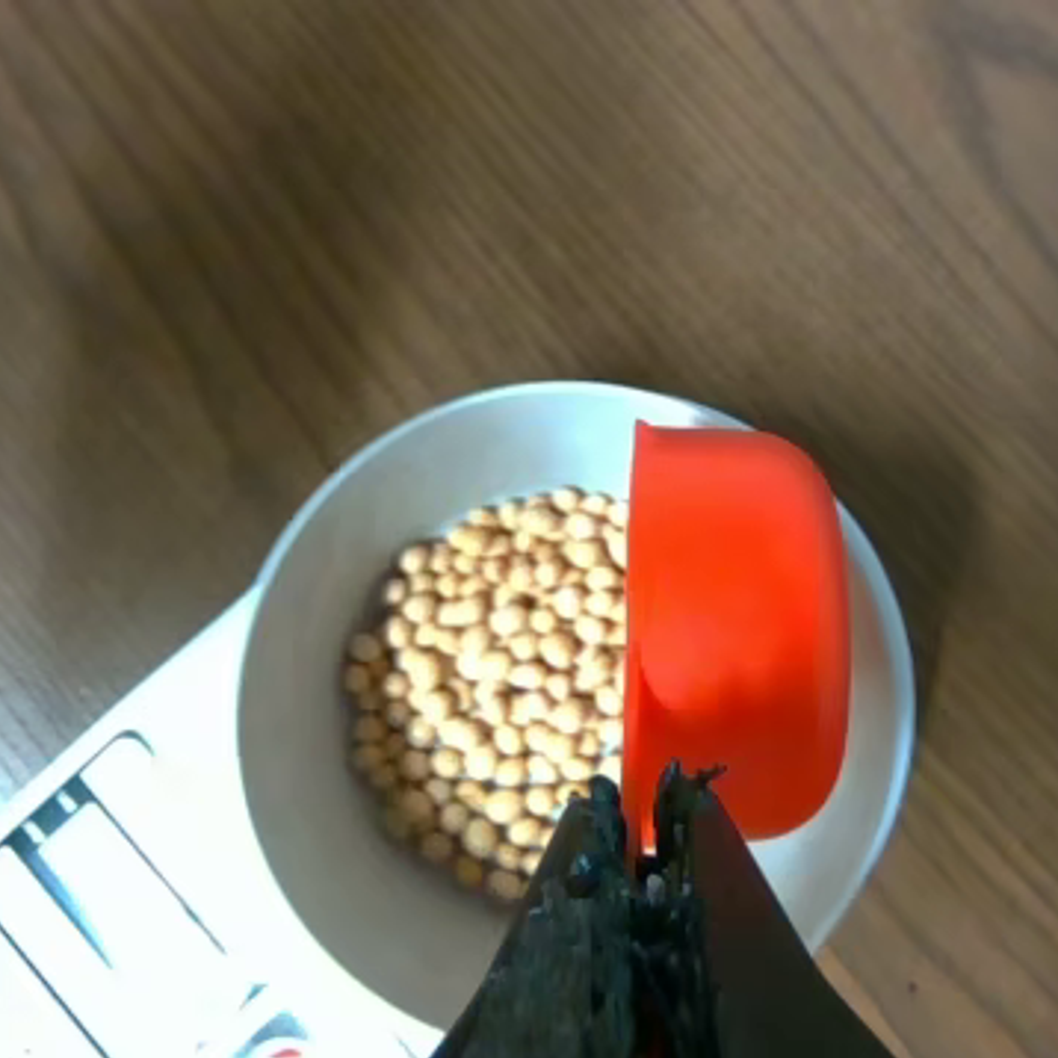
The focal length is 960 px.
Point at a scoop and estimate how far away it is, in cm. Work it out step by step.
Position in the image: (737, 571)
Opposite edges: (631, 633), (846, 639)
Size in the image = √((846 - 631)² + (639 - 633)²) = 215 px
Actual size ≈ 2.9 cm
Depth = focal length · actual size / size in the image = 960 · 2.9 / 215 = 12.9 cm
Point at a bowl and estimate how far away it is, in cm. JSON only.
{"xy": [527, 438], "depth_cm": 19.4}
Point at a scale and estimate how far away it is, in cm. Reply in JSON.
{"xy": [122, 899], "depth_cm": 22.4}
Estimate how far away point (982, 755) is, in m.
0.26
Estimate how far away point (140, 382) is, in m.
0.26
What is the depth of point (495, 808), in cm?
20.5
